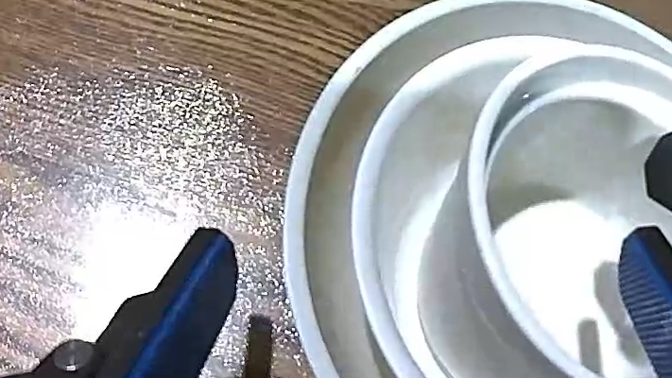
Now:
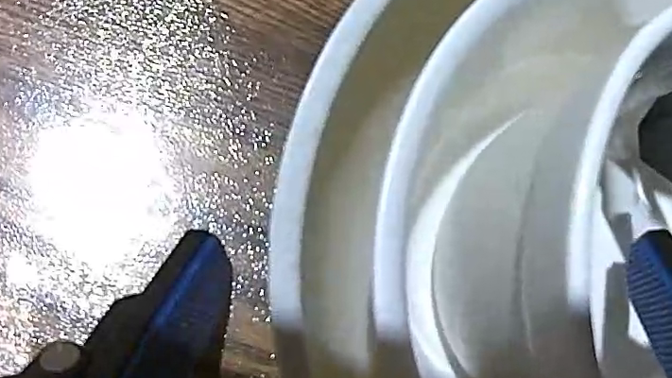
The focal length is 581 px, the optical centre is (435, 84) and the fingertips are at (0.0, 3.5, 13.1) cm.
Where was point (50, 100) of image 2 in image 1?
[113, 190]
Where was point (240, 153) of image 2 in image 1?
[269, 226]
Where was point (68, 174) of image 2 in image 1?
[132, 248]
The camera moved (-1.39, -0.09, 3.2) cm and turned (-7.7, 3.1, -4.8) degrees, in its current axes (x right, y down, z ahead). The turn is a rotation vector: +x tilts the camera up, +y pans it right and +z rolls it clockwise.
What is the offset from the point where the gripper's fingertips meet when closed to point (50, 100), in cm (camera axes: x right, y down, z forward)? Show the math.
Match in image 1: (113, 190)
Lens distortion: too large to triangulate
Depth ≈ 11.5 cm
Right of the camera ≈ -9.1 cm
Down from the camera ≈ 0.4 cm
From the fingertips = (right, down, depth) - fingertips = (-9.1, 0.4, 11.5) - (0.0, 3.5, 13.1) = (-9.1, -3.1, -1.6) cm
Between the fingers? no
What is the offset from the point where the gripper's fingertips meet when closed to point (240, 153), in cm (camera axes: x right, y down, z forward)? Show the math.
Match in image 1: (269, 226)
Lens distortion: too large to triangulate
Depth ≈ 12.9 cm
Right of the camera ≈ -4.5 cm
Down from the camera ≈ 1.6 cm
From the fingertips = (right, down, depth) - fingertips = (-4.5, 1.6, 12.9) - (0.0, 3.5, 13.1) = (-4.5, -1.9, -0.2) cm
Between the fingers? maybe
